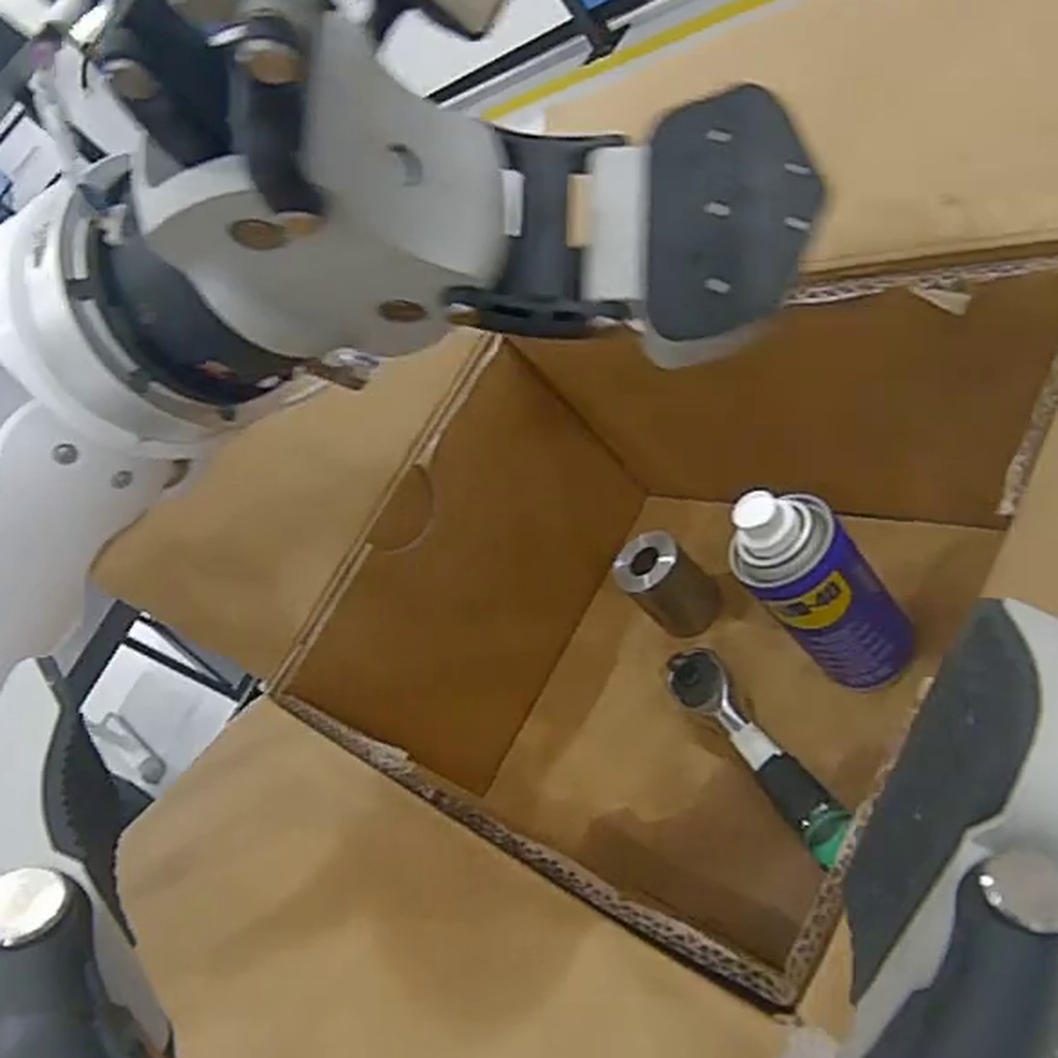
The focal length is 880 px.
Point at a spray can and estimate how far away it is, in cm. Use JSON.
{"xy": [795, 558], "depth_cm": 33.2}
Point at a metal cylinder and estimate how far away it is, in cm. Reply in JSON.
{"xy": [659, 571], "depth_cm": 44.4}
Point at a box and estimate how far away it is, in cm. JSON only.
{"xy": [466, 909], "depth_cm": 26.1}
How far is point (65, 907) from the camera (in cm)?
8.0
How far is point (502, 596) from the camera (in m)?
0.502
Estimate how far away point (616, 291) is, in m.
0.199
